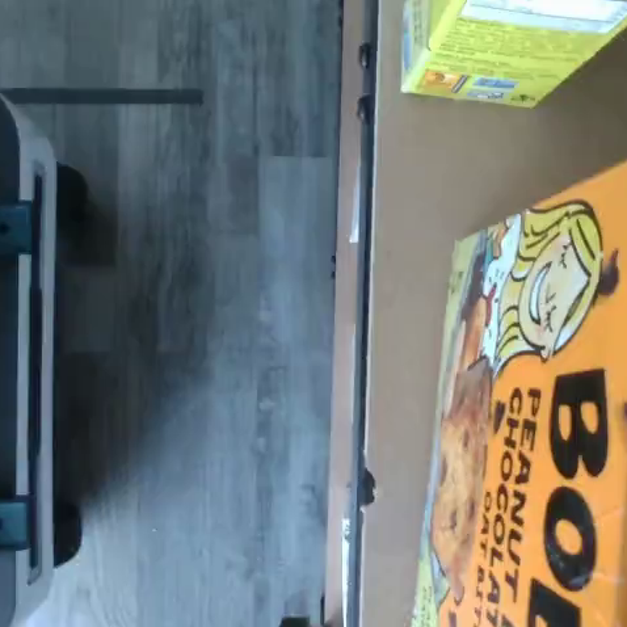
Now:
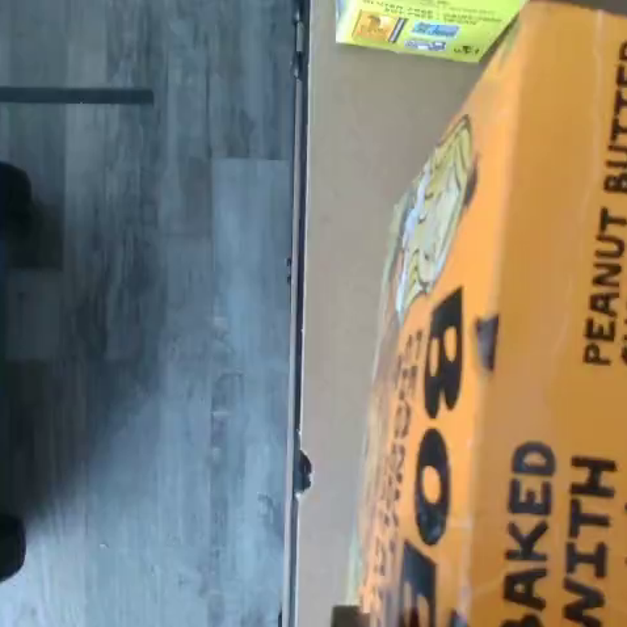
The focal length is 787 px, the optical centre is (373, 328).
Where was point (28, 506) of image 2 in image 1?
[83, 493]
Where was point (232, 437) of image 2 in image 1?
[277, 428]
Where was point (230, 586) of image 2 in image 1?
[275, 572]
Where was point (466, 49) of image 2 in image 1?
[523, 97]
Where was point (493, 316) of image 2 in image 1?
moved
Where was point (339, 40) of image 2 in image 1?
[403, 90]
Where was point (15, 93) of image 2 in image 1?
[70, 94]
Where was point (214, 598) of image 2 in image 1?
[259, 582]
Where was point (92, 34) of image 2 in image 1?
[143, 36]
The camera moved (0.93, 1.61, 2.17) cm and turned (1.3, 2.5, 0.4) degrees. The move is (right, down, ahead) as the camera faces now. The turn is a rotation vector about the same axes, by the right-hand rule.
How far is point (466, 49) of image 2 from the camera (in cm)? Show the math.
Match in image 1: (523, 97)
Lens distortion: small
With the camera's turn undone = (523, 97) rotated by (-1.3, -2.5, -0.4) degrees = (485, 117)
Parallax in y = 117 - 49 = 68 px
Pixels from centre = 117 - 328 = -211 px
Depth = (focal length * move down - pixels from centre * move ahead) / parallax = (787 * 1.61 - (-211) * 2.17) / 68 = (1267.07 - (-457.87)) / 68 = 1724.94 / 68 = 25.4 cm
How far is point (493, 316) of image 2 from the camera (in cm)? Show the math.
Match in image 1: it moved, so can't triangulate
Estimated depth ~ 11.1 cm
